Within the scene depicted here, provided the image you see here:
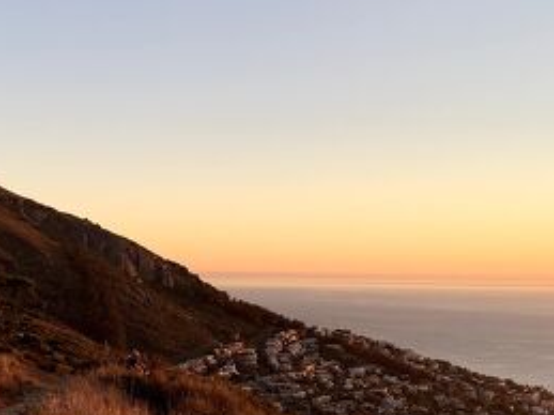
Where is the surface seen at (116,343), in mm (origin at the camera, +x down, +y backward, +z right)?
(11339, -65557, -13335)

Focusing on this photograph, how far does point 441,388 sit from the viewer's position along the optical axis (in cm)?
4633

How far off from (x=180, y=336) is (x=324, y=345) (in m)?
22.5

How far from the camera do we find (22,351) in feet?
127

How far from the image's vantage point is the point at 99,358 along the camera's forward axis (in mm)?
42694

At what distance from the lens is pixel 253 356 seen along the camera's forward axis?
53.9 meters

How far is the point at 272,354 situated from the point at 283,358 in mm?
1767

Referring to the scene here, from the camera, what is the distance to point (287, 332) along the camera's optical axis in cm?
6685

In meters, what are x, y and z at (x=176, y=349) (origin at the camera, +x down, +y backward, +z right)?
(12.33, -68.86, -8.76)

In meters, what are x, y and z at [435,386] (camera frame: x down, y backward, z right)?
(9.96, -46.60, 8.53)

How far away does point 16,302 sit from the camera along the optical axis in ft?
195

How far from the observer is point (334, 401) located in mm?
38933

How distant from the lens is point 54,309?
68277mm

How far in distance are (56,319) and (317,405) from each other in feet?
108

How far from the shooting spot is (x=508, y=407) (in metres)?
45.0

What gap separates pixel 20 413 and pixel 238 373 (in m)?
28.9
